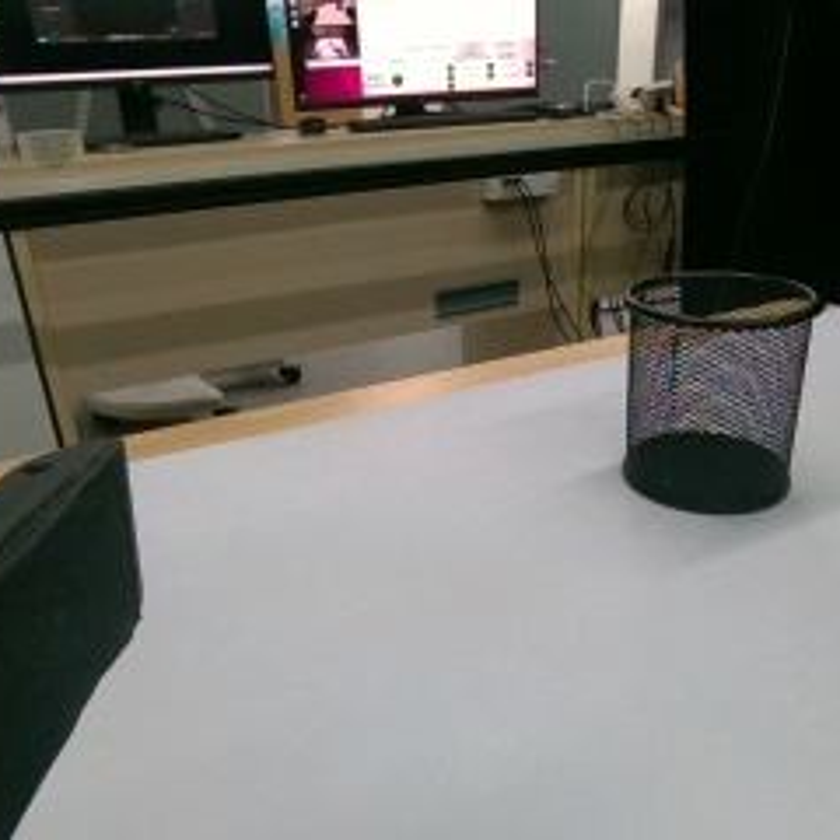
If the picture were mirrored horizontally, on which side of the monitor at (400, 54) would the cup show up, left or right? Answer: Left.
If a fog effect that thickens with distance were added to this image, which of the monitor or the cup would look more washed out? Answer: The monitor.
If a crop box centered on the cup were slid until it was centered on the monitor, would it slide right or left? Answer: Left.
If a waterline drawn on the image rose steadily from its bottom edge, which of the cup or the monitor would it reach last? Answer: The monitor.
